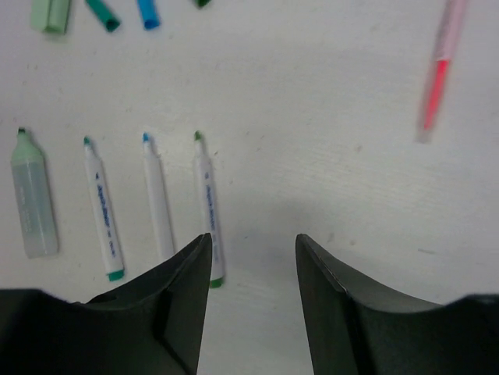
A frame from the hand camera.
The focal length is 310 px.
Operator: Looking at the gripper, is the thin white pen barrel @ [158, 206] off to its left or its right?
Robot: left
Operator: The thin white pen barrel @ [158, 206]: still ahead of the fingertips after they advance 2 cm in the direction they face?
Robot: yes
